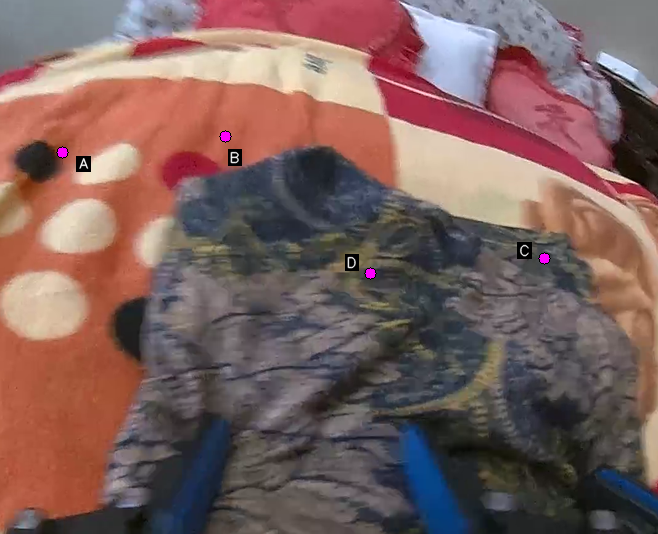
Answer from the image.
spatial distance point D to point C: 11.6cm
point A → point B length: 9.3cm
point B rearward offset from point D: 4.8cm
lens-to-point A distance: 16.4cm
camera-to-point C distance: 19.1cm
